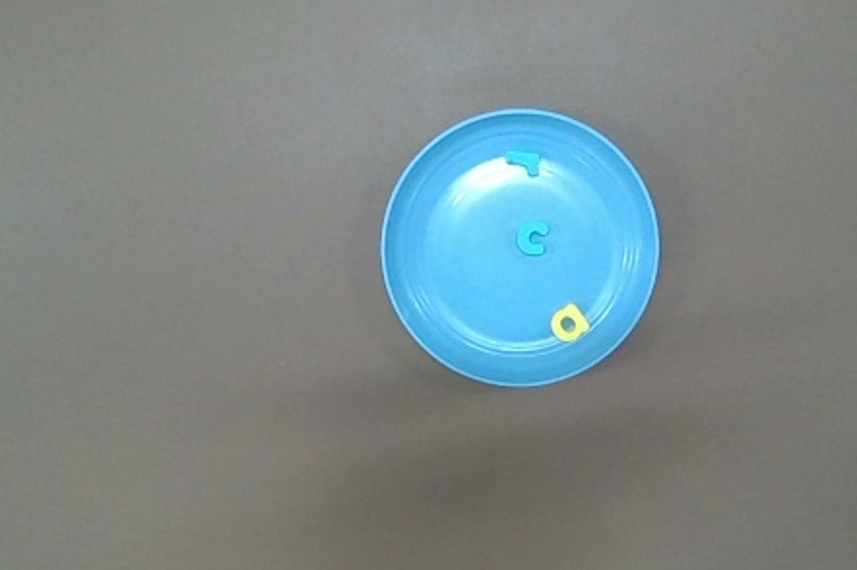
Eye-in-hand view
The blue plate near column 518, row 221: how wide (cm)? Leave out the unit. 19.7
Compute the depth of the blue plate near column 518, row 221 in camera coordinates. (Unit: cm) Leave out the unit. 54.9
